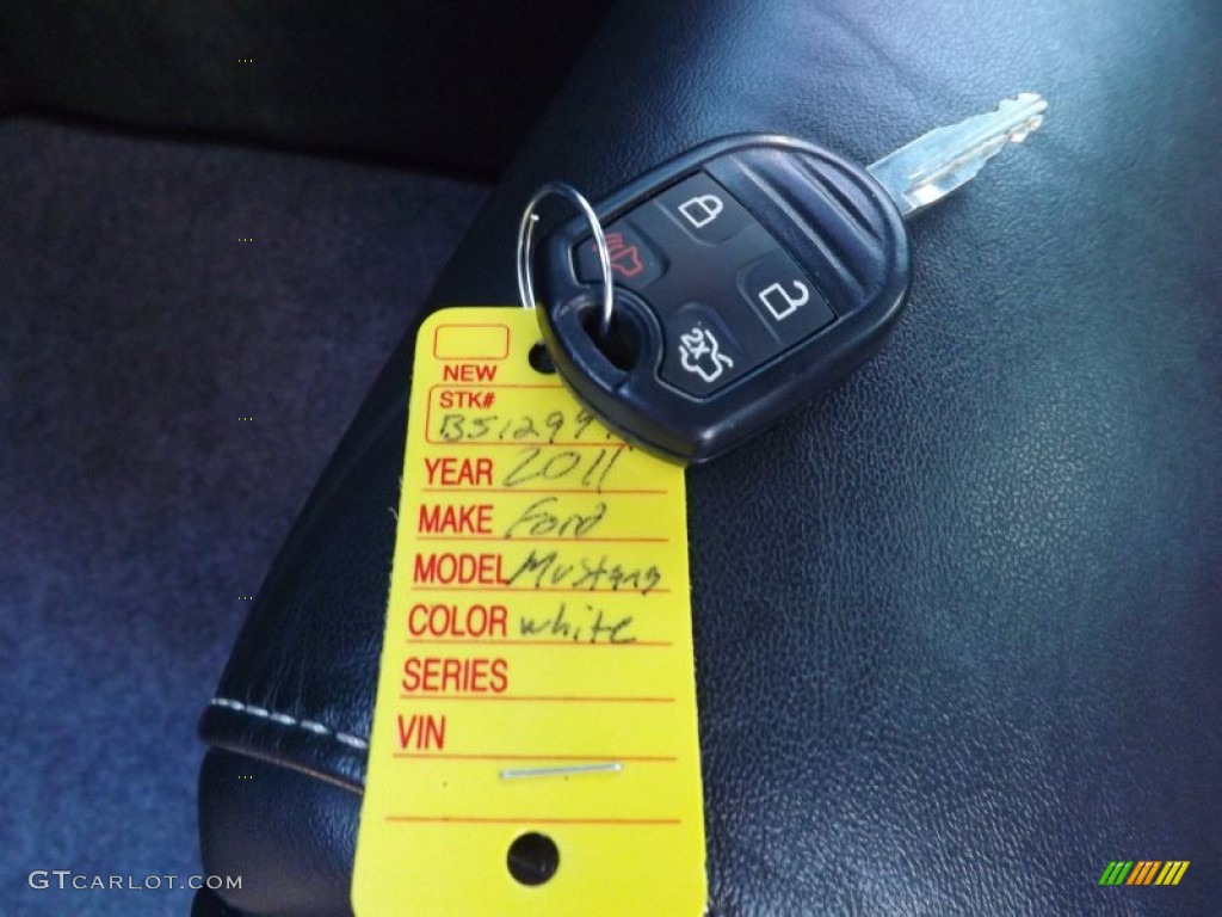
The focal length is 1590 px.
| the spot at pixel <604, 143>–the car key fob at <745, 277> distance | 44 mm |
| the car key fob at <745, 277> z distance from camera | 210 mm |
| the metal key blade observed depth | 237 mm |
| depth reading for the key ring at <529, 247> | 224 mm |
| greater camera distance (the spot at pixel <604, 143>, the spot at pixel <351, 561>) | the spot at pixel <604, 143> |
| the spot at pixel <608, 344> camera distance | 207 mm |
